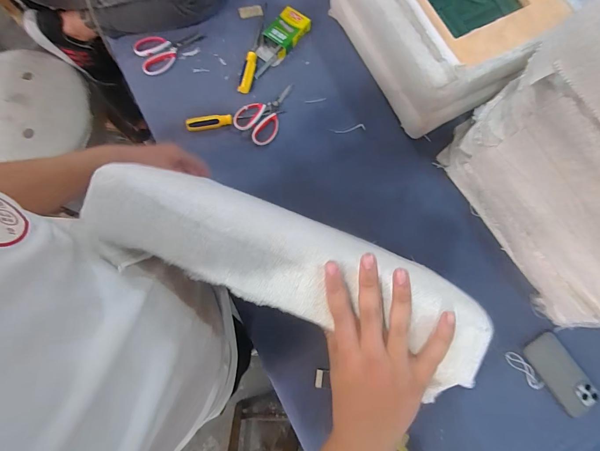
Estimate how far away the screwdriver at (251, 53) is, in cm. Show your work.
Edge pixels: (261, 17), (241, 94)
Actual size across the line of sight ~ 21.3 cm
Size in the image = sqrt((261 - 241)**2 + (94 - 17)**2) = 80 px
Focal length ~ 310 px
Depth = focal length * actual size / size in the image = 310 * 21.3 / 80 = 82.5 cm
